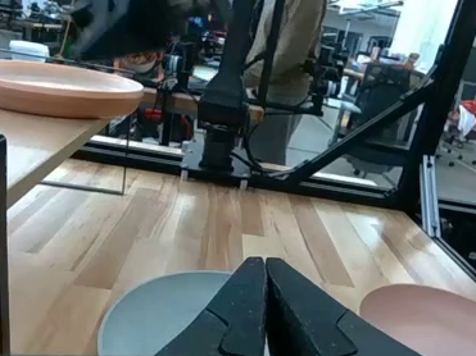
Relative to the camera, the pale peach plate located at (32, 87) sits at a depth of 39 centimetres.
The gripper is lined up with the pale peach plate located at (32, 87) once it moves 20 centimetres to the left and 3 centimetres up.
